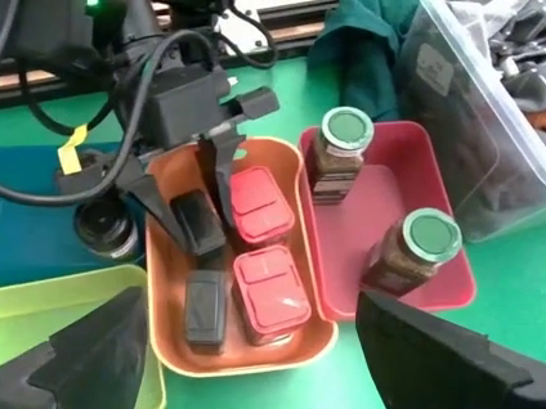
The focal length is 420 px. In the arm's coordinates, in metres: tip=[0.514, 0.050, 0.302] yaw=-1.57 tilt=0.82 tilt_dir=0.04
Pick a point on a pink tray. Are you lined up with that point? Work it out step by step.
Pink tray: at (450, 275)
Going straight down, the gripper lands at: (239, 402)
Offset right in the image ≈ 0.187 m
Offset up in the image ≈ 0.101 m
Image right, in the arm's axes = (cos(yaw), sin(yaw)) = (cos(-1.57), sin(-1.57)) = (0.001, -1.000)
Image up, in the arm's axes = (-sin(yaw), cos(yaw)) = (1.000, 0.001)
Move = offset right * image right + offset up * image up = 0.187 * (0.001, -1.000) + 0.101 * (1.000, 0.001) = (0.101, -0.187) m
Goal = tip + move = (0.514, 0.050) + (0.101, -0.187) = (0.615, -0.137) m
Length of the move = sqrt(0.101^2 + (-0.187)^2) = 0.213 m
Lined up (within 0.02 m)? 0.213 >= 0.02, so no
